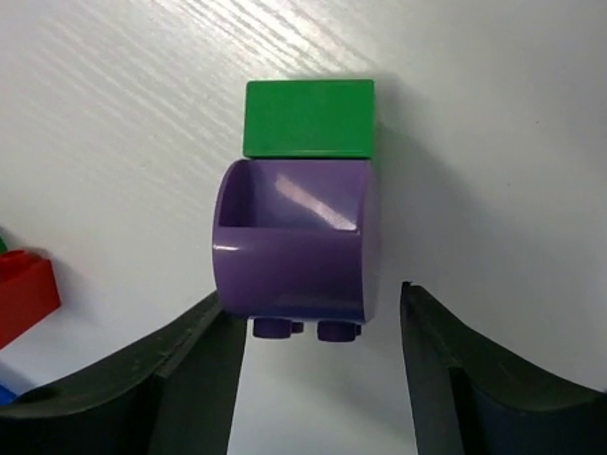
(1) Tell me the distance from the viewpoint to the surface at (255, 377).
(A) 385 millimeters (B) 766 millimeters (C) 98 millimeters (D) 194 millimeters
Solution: D
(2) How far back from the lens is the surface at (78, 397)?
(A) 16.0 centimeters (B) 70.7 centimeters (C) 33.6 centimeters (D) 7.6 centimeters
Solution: D
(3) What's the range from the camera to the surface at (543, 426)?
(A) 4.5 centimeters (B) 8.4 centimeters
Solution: A
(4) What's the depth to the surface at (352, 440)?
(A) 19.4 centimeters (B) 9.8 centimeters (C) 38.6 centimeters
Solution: A
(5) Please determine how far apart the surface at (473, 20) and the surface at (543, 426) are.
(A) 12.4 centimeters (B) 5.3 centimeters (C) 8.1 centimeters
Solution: A
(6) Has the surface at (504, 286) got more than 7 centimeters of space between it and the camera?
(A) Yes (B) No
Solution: A
